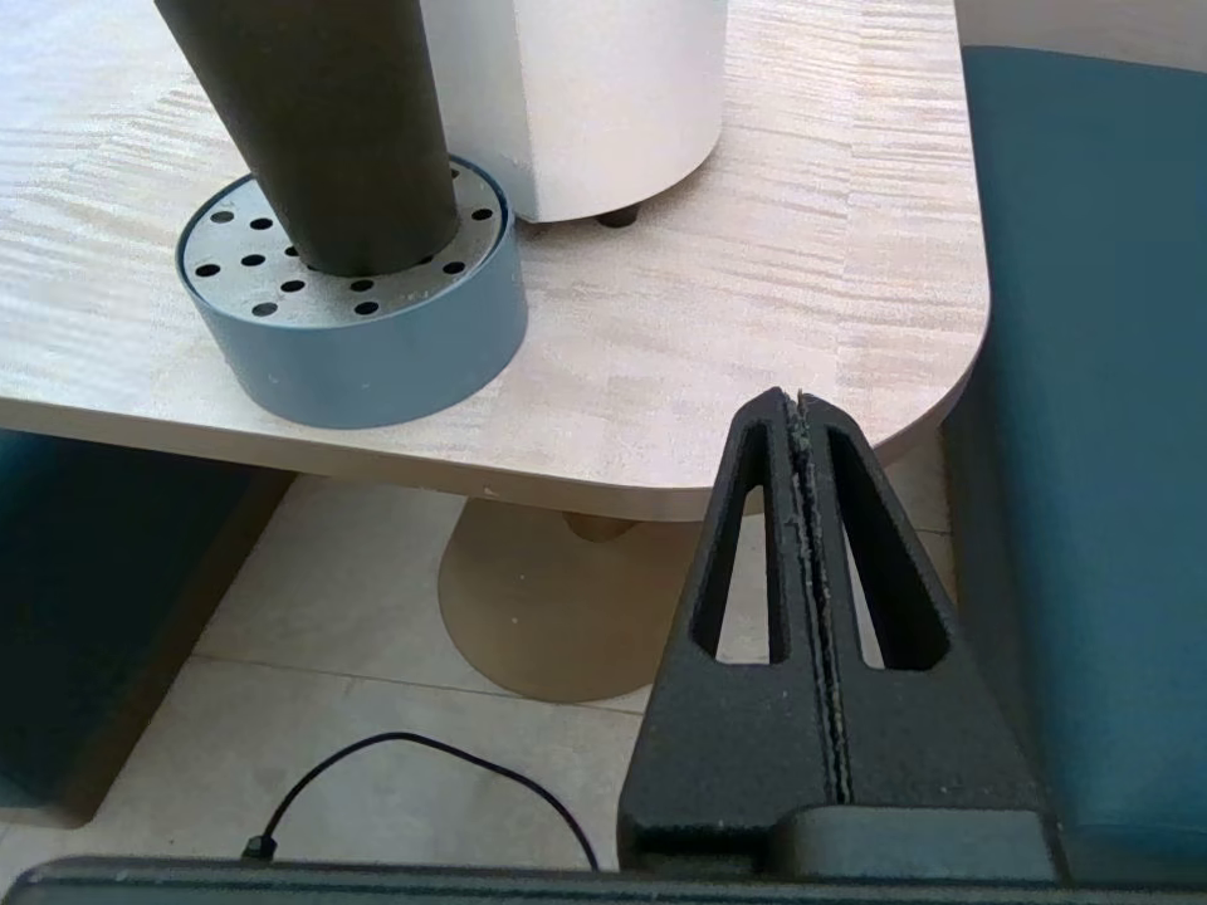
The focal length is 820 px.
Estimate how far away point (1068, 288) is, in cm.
85.8
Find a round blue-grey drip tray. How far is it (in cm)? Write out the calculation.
Position in the image: (357, 350)
Edges: (199, 310), (521, 283)
Span in pixels = √((521 - 199)² + (310 - 283)²) = 323 px
Physical span ≈ 11.1 cm
Distance = focal length · physical span / span in pixels = 820 · 11.1 / 323 = 28.2 cm
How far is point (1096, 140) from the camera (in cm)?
105.4
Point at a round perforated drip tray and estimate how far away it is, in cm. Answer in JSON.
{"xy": [245, 272], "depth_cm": 29.1}
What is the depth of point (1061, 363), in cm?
78.3
